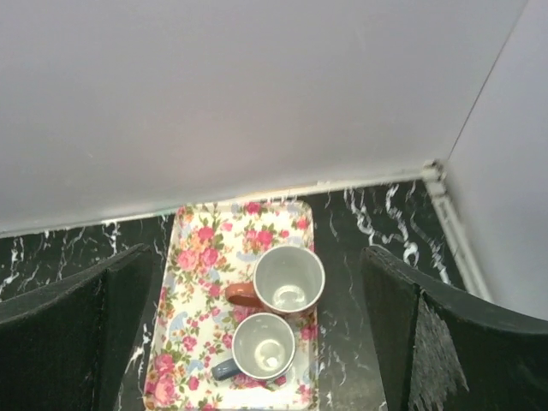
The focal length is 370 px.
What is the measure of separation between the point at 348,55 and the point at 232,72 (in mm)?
136

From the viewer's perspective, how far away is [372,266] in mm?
131

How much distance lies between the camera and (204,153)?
0.534 meters

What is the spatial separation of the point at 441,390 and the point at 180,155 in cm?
49.4

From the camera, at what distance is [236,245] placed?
558mm

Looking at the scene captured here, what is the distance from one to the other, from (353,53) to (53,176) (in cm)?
44.2

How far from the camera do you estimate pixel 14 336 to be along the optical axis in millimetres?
69

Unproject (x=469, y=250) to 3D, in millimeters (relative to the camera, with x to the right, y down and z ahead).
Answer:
(286, 66, 538)

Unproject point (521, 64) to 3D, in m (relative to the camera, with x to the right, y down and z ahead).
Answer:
(0.281, -0.160, 0.420)

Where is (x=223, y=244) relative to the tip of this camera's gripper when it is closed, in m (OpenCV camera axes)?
(-0.069, 0.040, 0.411)

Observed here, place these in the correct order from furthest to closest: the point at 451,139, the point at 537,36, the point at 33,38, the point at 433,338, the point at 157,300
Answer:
the point at 451,139 > the point at 157,300 > the point at 537,36 > the point at 33,38 > the point at 433,338

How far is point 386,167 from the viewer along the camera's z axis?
2.019 ft

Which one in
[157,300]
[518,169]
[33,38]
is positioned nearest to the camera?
[33,38]

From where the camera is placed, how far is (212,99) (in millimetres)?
458

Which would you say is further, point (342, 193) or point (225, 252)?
point (342, 193)

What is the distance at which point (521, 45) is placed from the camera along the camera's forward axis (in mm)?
414

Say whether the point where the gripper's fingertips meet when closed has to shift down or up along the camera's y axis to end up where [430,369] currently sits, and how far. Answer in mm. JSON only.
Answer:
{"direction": "down", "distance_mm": 19}

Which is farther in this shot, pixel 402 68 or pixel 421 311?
pixel 402 68

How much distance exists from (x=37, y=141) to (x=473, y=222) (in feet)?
2.035

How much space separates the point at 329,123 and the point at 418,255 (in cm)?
22.7

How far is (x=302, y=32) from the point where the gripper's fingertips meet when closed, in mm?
326

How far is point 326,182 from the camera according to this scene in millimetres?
614

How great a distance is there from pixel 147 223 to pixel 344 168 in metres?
0.329

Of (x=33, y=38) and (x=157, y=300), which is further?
(x=157, y=300)

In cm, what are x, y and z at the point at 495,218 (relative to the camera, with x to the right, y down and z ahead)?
(30.2, 1.8, 50.4)

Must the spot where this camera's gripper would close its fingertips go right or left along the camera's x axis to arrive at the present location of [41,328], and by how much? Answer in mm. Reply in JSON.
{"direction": "left", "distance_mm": 41}

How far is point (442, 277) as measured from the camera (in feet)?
1.678
